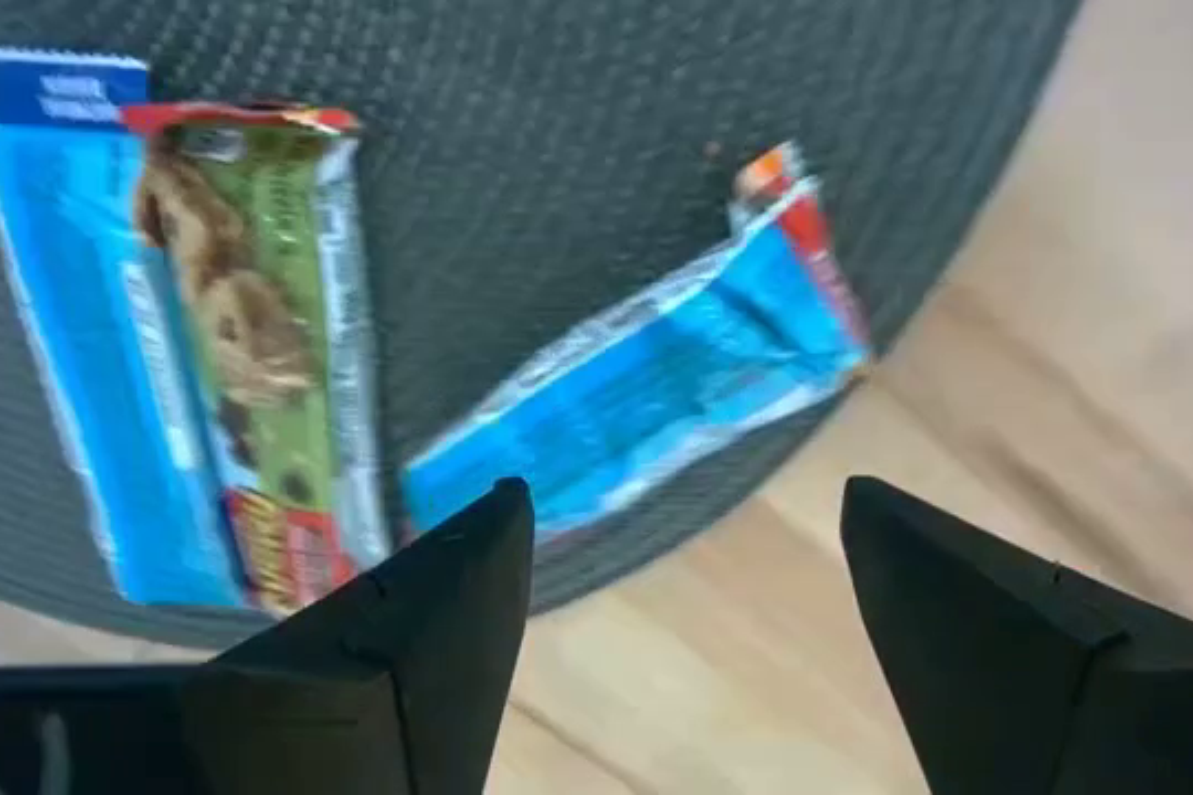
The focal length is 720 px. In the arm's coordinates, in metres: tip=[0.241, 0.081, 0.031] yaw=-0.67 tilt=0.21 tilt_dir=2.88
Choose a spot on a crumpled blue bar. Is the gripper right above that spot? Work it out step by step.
Crumpled blue bar: at (641, 376)
Where the gripper would land: (723, 435)
Error right in the picture ≈ -0.015 m
Error up in the picture ≈ 0.011 m
Picture right, in the arm's axes = (cos(yaw), sin(yaw)) = (cos(-0.67), sin(-0.67)) = (0.784, -0.621)
Picture up, in the arm's axes = (-sin(yaw), cos(yaw)) = (0.621, 0.784)
Move = error right × picture right + error up × picture up = -0.015 × (0.784, -0.621) + 0.011 × (0.621, 0.784) = (-0.005, 0.018) m
Goal = tip + move = (0.241, 0.081) + (-0.005, 0.018) = (0.236, 0.099) m
Length of the move = √((-0.005)² + 0.018²) = 0.019 m
Lined up (within 0.02 m)? 0.019 < 0.02, so yes
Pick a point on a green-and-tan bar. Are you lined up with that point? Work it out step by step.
Green-and-tan bar: at (255, 312)
Where the gripper would land: (723, 435)
Error right in the picture ≈ -0.088 m
Error up in the picture ≈ 0.021 m
Picture right, in the arm's axes = (cos(yaw), sin(yaw)) = (cos(-0.67), sin(-0.67)) = (0.784, -0.621)
Picture up, in the arm's axes = (-sin(yaw), cos(yaw)) = (0.621, 0.784)
Move = error right × picture right + error up × picture up = -0.088 × (0.784, -0.621) + 0.021 × (0.621, 0.784) = (-0.056, 0.071) m
Goal = tip + move = (0.241, 0.081) + (-0.056, 0.071) = (0.185, 0.152) m
Length of the move = √((-0.056)² + 0.071²) = 0.090 m
Lined up (within 0.02 m)? 0.090 ≥ 0.02, so no
